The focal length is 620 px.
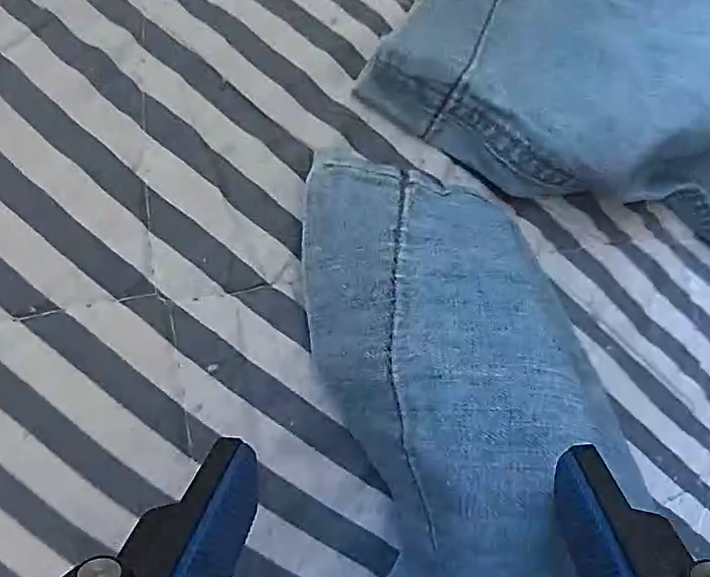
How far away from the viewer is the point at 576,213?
0.747 ft

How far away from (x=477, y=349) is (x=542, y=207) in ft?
0.29

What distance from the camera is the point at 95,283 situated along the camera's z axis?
16.1cm

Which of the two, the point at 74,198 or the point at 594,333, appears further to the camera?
the point at 594,333

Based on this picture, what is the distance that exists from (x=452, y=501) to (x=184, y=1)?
177 mm

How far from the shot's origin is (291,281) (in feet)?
0.60

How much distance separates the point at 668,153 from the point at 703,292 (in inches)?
2.92

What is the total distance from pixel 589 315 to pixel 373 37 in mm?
130

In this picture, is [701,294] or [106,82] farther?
[701,294]

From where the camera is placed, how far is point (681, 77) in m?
0.21

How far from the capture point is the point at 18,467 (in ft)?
0.47

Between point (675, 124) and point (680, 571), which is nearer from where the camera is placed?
point (680, 571)

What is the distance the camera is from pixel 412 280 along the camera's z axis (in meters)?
0.17

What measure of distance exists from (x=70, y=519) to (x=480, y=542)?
0.348ft

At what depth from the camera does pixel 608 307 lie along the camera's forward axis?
8.79 inches

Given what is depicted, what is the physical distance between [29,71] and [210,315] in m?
0.10

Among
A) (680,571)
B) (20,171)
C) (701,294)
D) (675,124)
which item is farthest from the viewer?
(701,294)

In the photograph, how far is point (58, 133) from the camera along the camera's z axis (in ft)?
0.54

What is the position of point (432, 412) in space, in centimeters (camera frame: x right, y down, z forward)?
(1.9, 3.1, 15.4)

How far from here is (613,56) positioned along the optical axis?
0.22 meters

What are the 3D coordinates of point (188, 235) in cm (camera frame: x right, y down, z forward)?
(-4.8, -1.5, 17.4)

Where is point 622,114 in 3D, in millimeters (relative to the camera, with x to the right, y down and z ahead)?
(97, -64, 206)

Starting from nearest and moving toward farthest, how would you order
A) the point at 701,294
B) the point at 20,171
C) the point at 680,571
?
the point at 680,571 < the point at 20,171 < the point at 701,294
